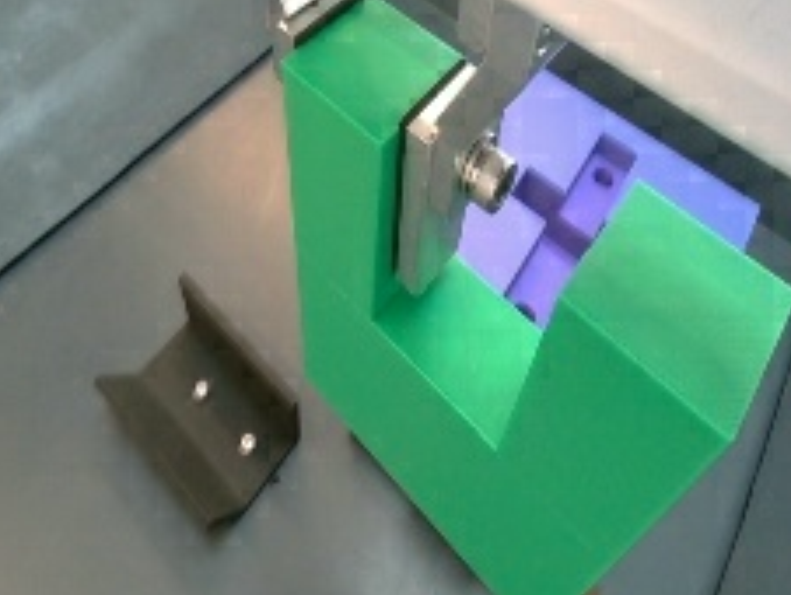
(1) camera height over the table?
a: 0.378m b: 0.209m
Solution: a
